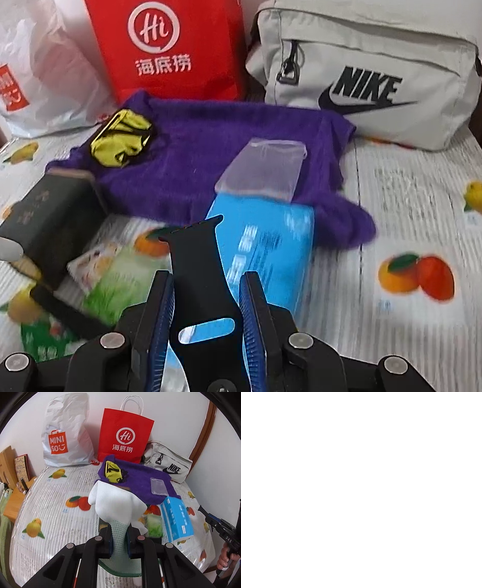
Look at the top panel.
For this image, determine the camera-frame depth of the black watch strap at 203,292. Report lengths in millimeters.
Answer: The black watch strap at 203,292 sits about 122 millimeters away.
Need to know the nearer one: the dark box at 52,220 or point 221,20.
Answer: Pretty sure it's the dark box at 52,220.
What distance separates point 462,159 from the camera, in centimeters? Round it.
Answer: About 39 centimeters.
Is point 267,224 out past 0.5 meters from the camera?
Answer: No.
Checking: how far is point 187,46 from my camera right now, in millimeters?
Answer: The camera is 438 millimeters from point 187,46.
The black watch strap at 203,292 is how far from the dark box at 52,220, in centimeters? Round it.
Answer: The distance is about 22 centimeters.
